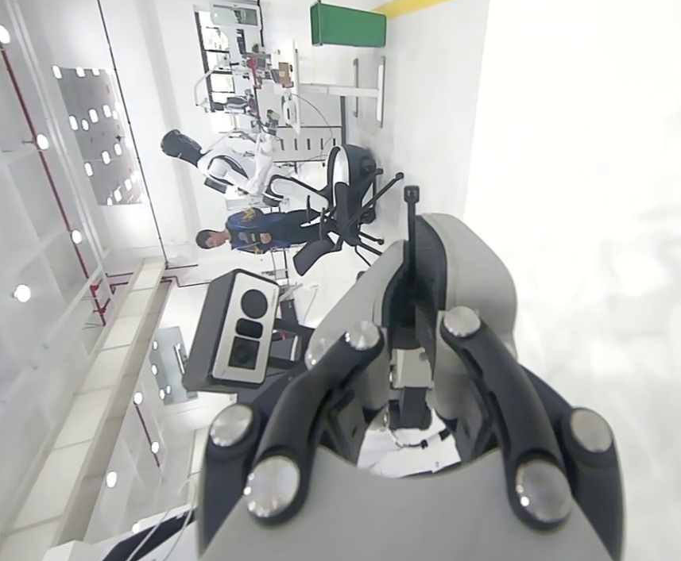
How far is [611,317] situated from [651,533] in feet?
0.580

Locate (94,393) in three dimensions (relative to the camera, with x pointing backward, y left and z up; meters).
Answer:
(-5.675, 3.106, -1.415)

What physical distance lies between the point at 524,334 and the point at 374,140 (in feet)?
8.582

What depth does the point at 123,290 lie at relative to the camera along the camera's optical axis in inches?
267.42

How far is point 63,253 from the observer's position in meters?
6.019

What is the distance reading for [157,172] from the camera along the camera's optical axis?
643.8cm

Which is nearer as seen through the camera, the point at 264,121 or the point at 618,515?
the point at 618,515

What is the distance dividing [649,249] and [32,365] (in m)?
6.305

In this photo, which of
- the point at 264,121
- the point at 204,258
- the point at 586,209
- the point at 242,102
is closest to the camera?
the point at 586,209

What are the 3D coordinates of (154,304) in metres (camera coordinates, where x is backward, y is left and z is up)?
(-6.711, 2.952, -0.312)

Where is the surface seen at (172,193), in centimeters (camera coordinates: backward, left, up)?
(-659.5, 276.8, 155.9)

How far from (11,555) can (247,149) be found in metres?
4.627

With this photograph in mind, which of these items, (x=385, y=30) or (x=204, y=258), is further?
(x=204, y=258)

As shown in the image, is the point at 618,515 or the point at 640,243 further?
the point at 640,243

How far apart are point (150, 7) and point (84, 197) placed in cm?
307.9

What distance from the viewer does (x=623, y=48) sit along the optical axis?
8.37 inches

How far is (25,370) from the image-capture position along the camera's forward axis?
5102 mm

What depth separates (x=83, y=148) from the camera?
20.352ft

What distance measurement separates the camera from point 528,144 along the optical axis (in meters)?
0.326

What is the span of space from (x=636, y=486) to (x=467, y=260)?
330 mm

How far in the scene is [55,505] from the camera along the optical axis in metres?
4.742

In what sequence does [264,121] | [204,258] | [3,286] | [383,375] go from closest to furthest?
[383,375] < [264,121] < [3,286] < [204,258]

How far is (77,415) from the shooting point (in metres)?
5.484
